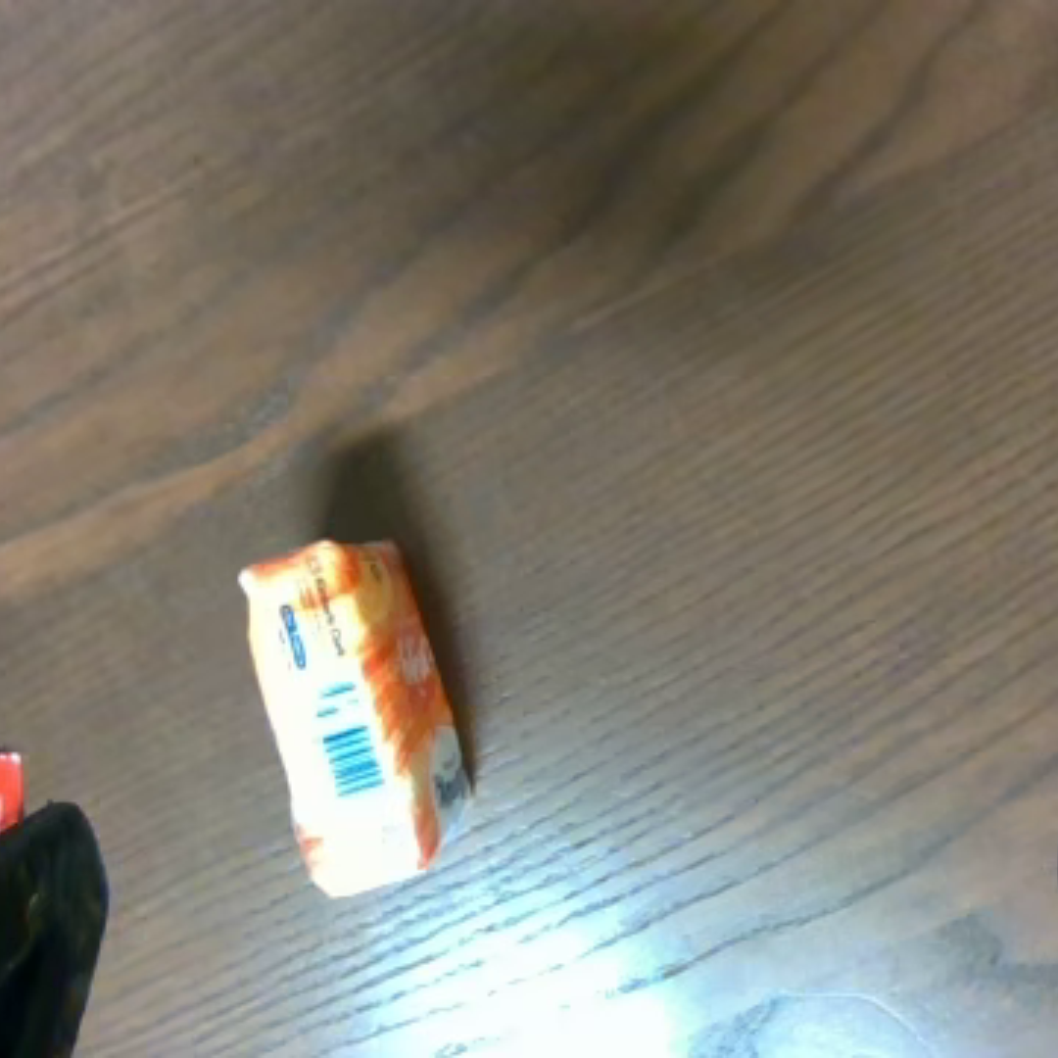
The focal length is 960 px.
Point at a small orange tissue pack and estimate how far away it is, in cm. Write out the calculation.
Location: (357, 706)
Opposite edges: (317, 543), (400, 880)
Span in pixels = √((400 − 317)² + (880 − 543)²) = 347 px
Real span ≈ 7.5 cm
Depth = focal length × real span ÷ span in pixels = 960 × 7.5 ÷ 347 = 20.7 cm
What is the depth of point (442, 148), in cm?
26.1
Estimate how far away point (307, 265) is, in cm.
26.3
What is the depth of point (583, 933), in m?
0.252
